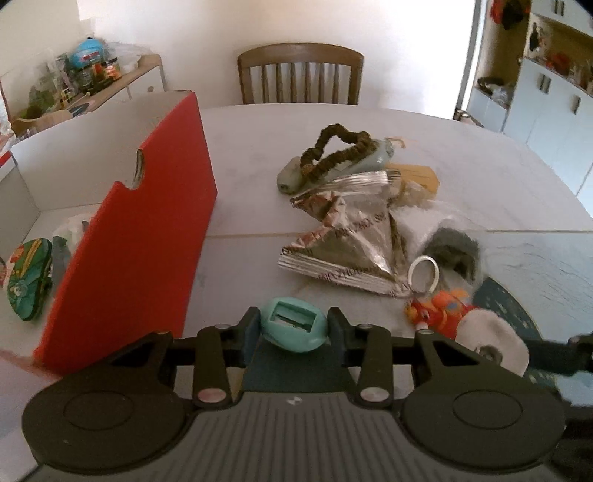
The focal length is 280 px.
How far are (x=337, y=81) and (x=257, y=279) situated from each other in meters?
0.97

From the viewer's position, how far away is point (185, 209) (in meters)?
0.18

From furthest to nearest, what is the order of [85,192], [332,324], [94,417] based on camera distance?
[85,192] → [332,324] → [94,417]

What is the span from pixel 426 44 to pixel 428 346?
1.24 metres

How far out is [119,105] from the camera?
0.604ft

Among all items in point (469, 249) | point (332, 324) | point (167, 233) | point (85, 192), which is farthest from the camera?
point (85, 192)

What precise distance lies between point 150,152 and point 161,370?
4.53 inches

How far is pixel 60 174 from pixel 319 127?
345 millimetres

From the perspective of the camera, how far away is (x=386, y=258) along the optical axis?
0.19m

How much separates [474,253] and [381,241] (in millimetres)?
84

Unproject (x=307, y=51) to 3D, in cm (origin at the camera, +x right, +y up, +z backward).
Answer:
(4.8, 68.9, -80.4)

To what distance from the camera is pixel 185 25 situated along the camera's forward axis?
0.73 meters

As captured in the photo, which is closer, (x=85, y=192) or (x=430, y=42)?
(x=85, y=192)

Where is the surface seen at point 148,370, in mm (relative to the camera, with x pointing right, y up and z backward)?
(-42, -35, -66)

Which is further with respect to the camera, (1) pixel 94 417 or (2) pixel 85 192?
(2) pixel 85 192

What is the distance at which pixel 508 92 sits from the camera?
1625 millimetres

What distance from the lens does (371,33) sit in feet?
2.63

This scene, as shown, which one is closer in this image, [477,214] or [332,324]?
[332,324]

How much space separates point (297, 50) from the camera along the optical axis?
2.624ft

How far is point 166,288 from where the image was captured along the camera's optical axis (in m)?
0.15

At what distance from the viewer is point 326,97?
95.8 cm

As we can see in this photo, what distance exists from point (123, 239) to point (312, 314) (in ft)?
0.34

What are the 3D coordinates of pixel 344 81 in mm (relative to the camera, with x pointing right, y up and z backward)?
(192, 621, -901)
